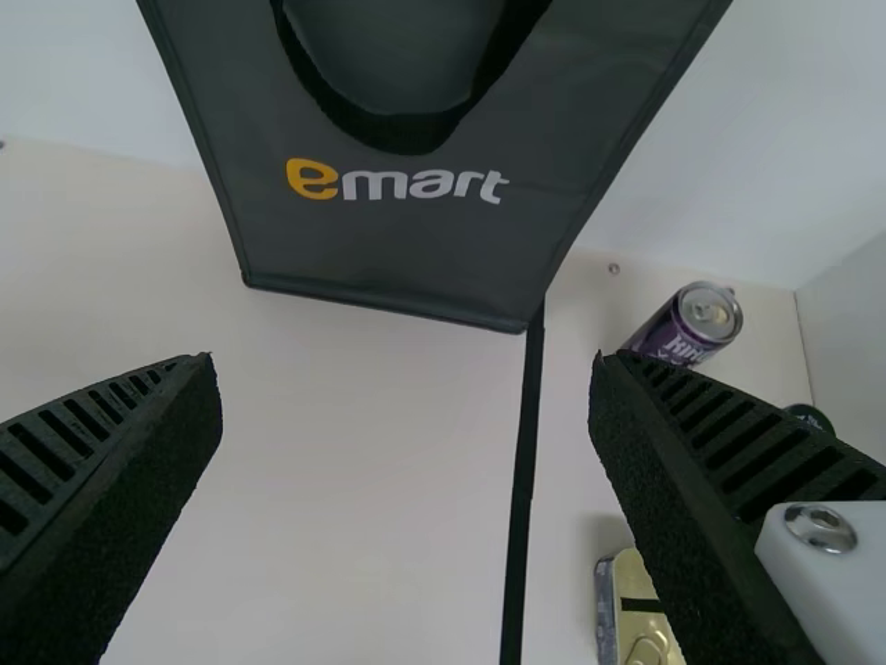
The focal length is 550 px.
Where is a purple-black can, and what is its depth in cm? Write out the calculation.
Location: (699, 319)
Opposite edges: (663, 305), (711, 355)
Size in the image = √((711 - 663)² + (355 - 305)²) = 69 px
Actual size ≈ 5.4 cm
Depth = focal length · actual size / size in the image = 550 · 5.4 / 69 = 43.0 cm
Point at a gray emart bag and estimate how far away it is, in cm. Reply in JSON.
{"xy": [445, 103], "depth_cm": 29.6}
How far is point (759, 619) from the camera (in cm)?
5.6
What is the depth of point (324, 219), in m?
0.42
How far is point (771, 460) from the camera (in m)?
0.08
